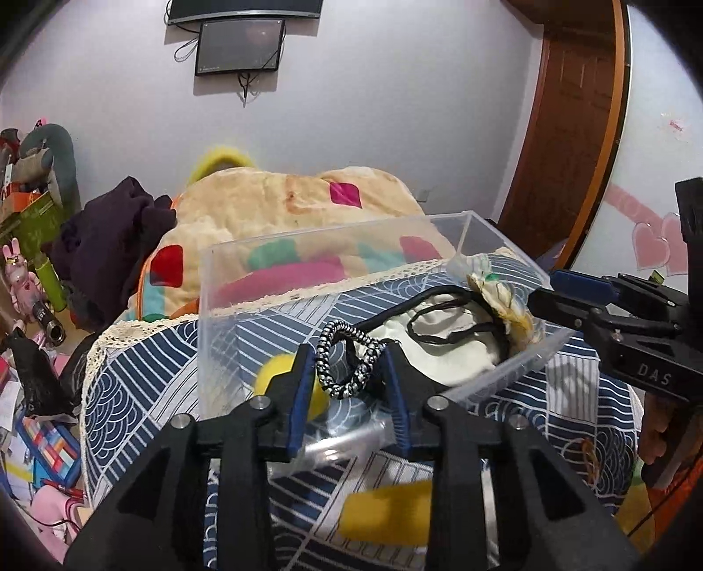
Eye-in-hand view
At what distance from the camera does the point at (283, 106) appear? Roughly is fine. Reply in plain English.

The point at (283, 106) is at a depth of 110 cm.

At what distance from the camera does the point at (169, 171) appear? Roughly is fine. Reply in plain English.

The point at (169, 171) is at a depth of 105 cm.

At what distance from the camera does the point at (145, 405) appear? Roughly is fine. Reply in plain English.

The point at (145, 405) is at a depth of 15 cm.

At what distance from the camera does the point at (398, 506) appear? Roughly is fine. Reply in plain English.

The point at (398, 506) is at a depth of 10 cm.

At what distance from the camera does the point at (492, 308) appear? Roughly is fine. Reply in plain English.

The point at (492, 308) is at a depth of 18 cm.

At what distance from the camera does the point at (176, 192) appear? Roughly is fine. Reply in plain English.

The point at (176, 192) is at a depth of 114 cm.

